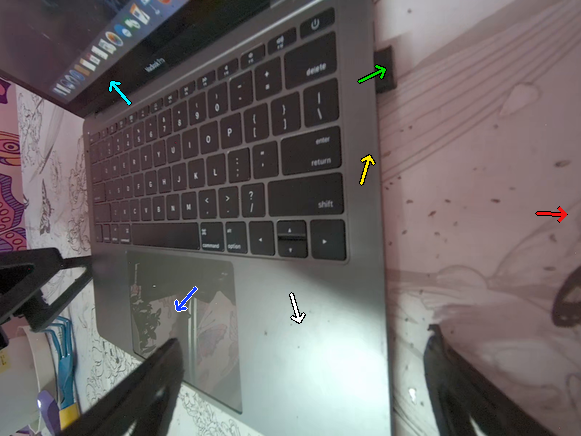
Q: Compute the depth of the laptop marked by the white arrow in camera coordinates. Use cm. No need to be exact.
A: about 12cm
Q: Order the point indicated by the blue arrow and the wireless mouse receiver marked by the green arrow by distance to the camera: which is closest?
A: the wireless mouse receiver marked by the green arrow
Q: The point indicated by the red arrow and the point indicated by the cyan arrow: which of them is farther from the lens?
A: the point indicated by the cyan arrow
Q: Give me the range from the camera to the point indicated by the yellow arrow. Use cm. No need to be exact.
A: about 10cm
